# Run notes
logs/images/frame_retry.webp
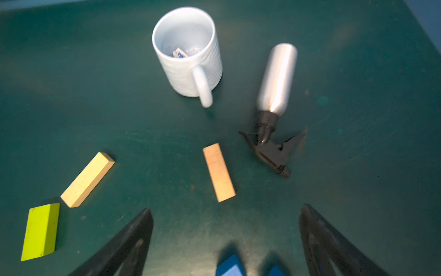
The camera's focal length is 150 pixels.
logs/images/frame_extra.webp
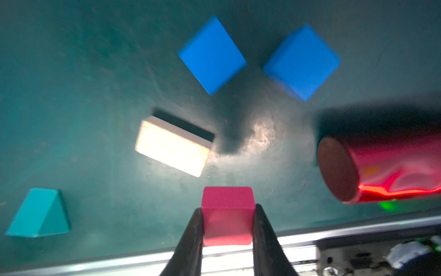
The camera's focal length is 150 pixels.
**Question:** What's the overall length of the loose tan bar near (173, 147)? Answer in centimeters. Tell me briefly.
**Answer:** 6.0 centimeters or so.

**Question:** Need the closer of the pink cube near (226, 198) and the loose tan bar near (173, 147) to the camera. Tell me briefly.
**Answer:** Should be the pink cube.

